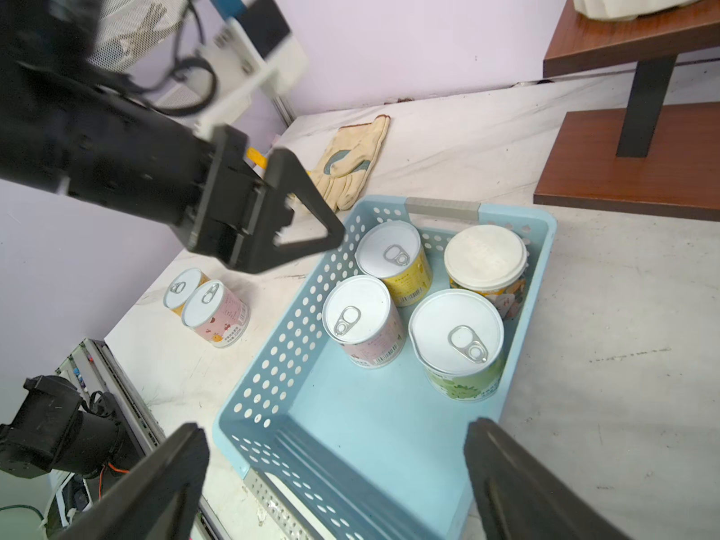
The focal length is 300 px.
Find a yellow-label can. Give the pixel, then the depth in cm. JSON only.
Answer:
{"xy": [390, 254], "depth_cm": 34.1}

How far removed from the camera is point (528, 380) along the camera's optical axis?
0.932 feet

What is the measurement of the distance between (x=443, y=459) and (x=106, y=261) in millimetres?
712

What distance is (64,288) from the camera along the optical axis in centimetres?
55.1

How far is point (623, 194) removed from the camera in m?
0.34

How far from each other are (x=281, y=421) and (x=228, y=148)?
285 mm

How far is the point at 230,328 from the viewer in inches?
16.72

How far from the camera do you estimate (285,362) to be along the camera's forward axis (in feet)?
1.07

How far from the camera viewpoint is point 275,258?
0.554 ft

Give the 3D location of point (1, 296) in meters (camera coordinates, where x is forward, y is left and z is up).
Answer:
(0.483, 0.642, -0.045)

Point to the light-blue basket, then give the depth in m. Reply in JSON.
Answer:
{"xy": [280, 356], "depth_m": 0.320}

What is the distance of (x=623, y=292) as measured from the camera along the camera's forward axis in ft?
0.98

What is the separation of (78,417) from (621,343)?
59.3cm

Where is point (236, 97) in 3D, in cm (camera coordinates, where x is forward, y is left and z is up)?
(18.5, 8.0, 10.3)

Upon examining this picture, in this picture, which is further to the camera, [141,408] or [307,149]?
[307,149]

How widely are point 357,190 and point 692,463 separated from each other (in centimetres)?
44.4

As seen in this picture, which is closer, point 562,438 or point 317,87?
point 562,438

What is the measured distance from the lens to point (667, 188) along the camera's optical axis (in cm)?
32.4

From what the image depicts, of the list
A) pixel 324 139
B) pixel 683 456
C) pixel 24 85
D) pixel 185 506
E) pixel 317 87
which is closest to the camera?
pixel 185 506
